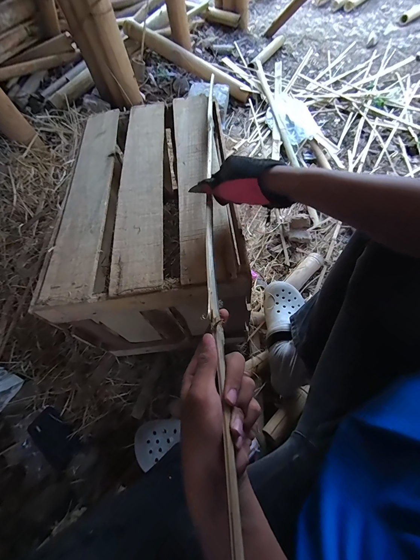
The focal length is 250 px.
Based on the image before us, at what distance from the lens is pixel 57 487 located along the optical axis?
2.113ft

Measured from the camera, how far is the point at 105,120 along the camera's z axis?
0.690 m

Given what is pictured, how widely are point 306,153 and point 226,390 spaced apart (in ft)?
4.026

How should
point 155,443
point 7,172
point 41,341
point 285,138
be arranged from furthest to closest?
point 285,138
point 7,172
point 41,341
point 155,443

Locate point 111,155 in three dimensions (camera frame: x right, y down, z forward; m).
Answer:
(-0.238, -0.302, 0.614)

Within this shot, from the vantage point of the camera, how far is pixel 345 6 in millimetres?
1909

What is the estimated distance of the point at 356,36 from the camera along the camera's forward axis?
5.717ft

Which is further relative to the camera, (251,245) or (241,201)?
(251,245)

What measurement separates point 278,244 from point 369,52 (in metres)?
1.649

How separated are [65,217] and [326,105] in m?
1.473

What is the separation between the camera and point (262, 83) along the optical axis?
4.666 ft

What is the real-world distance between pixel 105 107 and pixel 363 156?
1.306 meters

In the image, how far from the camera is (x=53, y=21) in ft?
4.767

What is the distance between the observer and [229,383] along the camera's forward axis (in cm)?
24.6

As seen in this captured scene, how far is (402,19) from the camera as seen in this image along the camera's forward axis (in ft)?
5.966

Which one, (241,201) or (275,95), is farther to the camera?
(275,95)

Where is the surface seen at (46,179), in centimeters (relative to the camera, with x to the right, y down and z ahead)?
(-66.9, -41.1, 103.8)

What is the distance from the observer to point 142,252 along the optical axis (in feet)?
1.474

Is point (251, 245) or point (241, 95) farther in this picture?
point (241, 95)

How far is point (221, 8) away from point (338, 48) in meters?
0.855

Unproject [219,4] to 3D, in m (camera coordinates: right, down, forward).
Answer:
(0.066, -1.900, 1.754)

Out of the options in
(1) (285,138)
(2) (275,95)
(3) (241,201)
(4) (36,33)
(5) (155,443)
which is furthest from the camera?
(4) (36,33)

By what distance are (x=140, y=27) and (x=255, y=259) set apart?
147.8 centimetres
